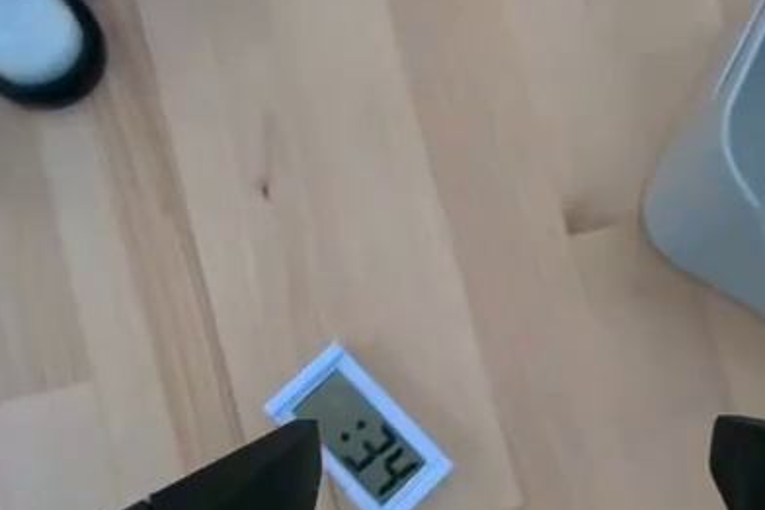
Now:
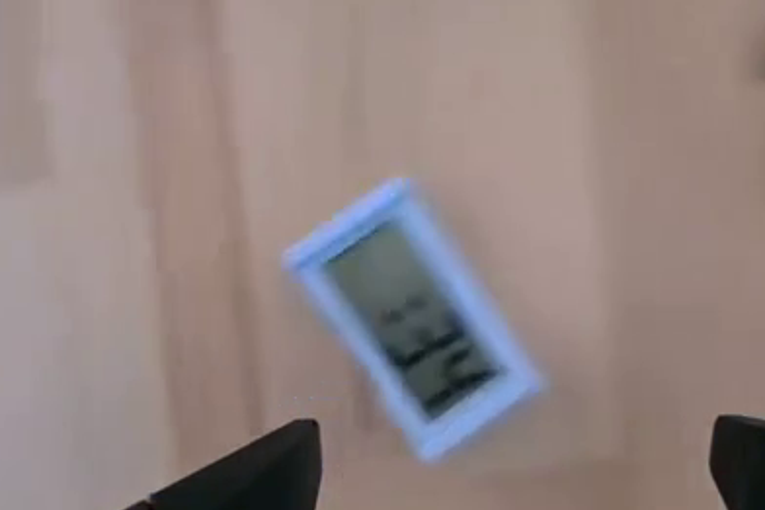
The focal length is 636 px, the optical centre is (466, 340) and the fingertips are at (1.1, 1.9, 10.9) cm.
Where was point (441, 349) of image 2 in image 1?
[382, 453]
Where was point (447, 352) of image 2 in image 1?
[386, 455]
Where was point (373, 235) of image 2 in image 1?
[324, 384]
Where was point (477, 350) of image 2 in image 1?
[406, 450]
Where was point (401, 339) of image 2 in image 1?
[353, 451]
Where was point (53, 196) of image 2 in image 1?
[97, 390]
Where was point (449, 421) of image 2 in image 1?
[396, 501]
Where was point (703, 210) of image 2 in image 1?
[547, 328]
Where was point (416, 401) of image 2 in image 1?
[371, 492]
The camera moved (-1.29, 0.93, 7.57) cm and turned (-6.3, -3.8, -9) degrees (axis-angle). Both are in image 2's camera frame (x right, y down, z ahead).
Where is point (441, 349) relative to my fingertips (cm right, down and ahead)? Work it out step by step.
Match in image 1: (382, 453)
Lens distortion: small
Without the rotation = (382, 453) rotated by (6.3, 3.8, 9) degrees = (414, 371)
Shift in x = 414 - 441 = -27 px
Pixels from centre = 414 - 466 = -52 px
Depth = (focal length * move right - pixels from centre * move ahead) / shift = (636 * (-1.29) - (-52) * 7.57) / (-27) = (-820.44 - (-393.64)) / (-27) = -426.8 / (-27) = 15.8 cm
Right of the camera = (x - centre x) * depth / focal length = (441 - 466) * 15.8 / 636 = -0.6 cm
Down from the camera = (y - centre y) * depth / focal length = (349 - 340) * 15.8 / 636 = 0.2 cm
Offset = (right, down, depth) - fingertips = (-0.6, 0.2, 15.8) - (1.1, 1.9, 10.9) = (-1.7, -1.7, 4.9) cm
Would closing now pinch that exact spot? no
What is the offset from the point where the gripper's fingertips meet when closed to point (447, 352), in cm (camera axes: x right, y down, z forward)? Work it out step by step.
Match in image 1: (386, 455)
Lens distortion: small
Without the rotation = (386, 455) rotated by (6.3, 3.8, 9) degrees = (418, 373)
Shift in x = 418 - 447 = -29 px
Pixels from centre = 418 - 466 = -48 px
Depth = (focal length * move right - pixels from centre * move ahead) / shift = (636 * (-1.29) - (-48) * 7.57) / (-29) = (-820.44 - (-363.36)) / (-29) = -457.08 / (-29) = 15.8 cm
Right of the camera = (x - centre x) * depth / focal length = (447 - 466) * 15.8 / 636 = -0.5 cm
Down from the camera = (y - centre y) * depth / focal length = (352 - 340) * 15.8 / 636 = 0.3 cm
Offset = (right, down, depth) - fingertips = (-0.5, 0.3, 15.8) - (1.1, 1.9, 10.9) = (-1.6, -1.6, 4.9) cm
Would closing now pinch that exact spot? no
